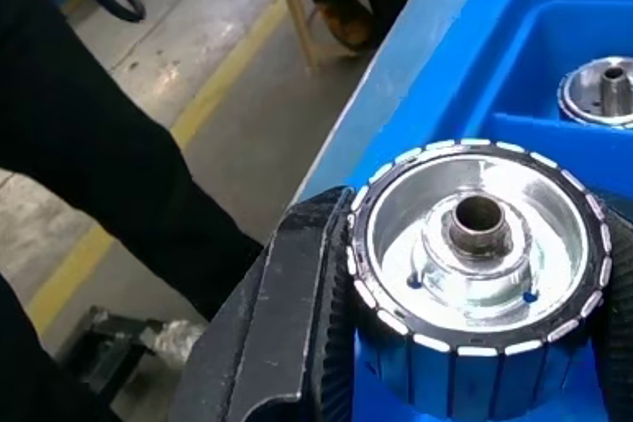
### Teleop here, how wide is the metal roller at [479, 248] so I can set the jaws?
I'd put it at 0.031 m.

